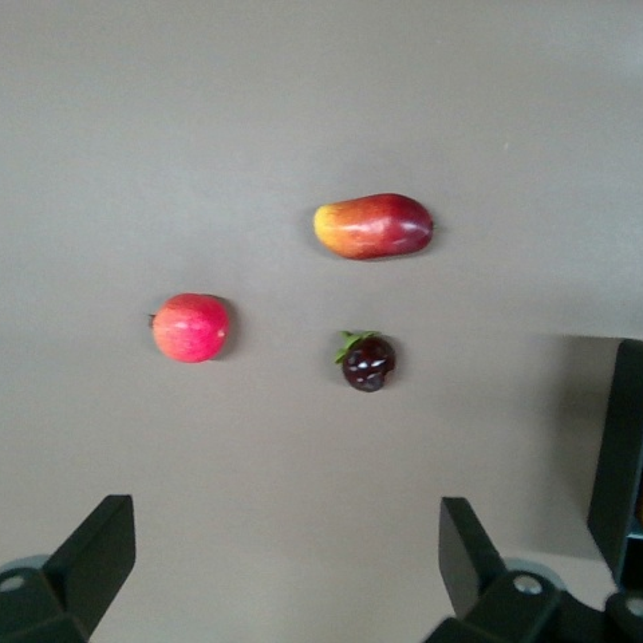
For alignment with the red-and-yellow mango-like fruit seen at x=374, y=227, how should the TCP move across and up or down in its own frame (centimeters)?
Right 6 cm; up 13 cm.

how far left right up down to get on the smooth pink-red round fruit seen at x=189, y=328
Answer in centimeters.
Left 13 cm; up 3 cm.

What is the current distance between the fingertips and the small dark purple fruit seen at x=369, y=361 (centimeters)?
38 cm.

Measured only along the gripper's pointing direction, how far away from the fingertips is the smooth pink-red round fruit seen at x=189, y=328 (centimeters)?
38 cm.

How far past the fingertips, in the pointing direction, is the red-and-yellow mango-like fruit seen at x=374, y=227 (centimeters)?
36 cm.

